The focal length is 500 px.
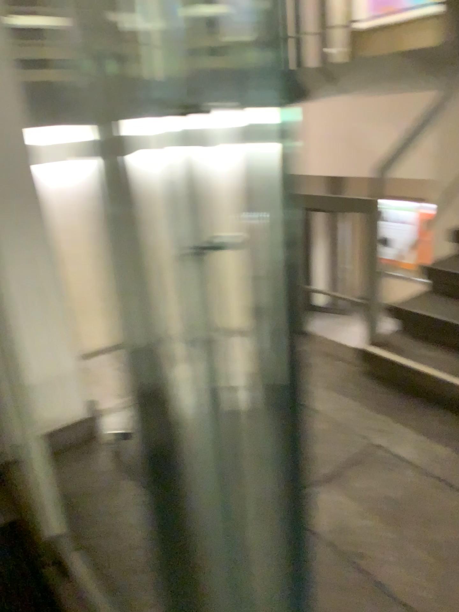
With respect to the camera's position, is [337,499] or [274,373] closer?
[337,499]

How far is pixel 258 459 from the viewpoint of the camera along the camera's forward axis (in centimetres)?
228

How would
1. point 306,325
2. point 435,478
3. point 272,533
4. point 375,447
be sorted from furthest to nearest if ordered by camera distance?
1. point 306,325
2. point 375,447
3. point 435,478
4. point 272,533

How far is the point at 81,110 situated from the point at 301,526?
6.38 feet

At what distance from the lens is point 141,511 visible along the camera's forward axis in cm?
199

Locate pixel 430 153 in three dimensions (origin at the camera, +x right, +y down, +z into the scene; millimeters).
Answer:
(1023, -741, 2551)

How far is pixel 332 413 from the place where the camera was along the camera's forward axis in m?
2.49

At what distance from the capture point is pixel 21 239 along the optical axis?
2.17m

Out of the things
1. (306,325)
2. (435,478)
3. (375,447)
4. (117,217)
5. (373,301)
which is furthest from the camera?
(306,325)

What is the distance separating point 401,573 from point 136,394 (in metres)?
1.62

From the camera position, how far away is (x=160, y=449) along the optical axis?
240 cm

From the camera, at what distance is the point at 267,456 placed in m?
2.31

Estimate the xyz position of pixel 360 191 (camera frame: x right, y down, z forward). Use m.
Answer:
(0.73, -0.59, 2.76)

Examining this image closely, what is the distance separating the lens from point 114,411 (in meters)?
2.68

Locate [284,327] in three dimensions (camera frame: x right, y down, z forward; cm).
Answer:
(33, 17, 301)

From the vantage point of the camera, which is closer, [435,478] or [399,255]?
[435,478]

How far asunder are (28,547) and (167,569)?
52 cm

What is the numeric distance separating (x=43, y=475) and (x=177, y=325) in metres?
1.61

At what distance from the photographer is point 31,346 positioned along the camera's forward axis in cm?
229

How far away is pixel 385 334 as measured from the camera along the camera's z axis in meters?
2.78

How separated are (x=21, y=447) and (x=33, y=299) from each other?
25.7 inches

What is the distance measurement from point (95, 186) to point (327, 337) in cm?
168
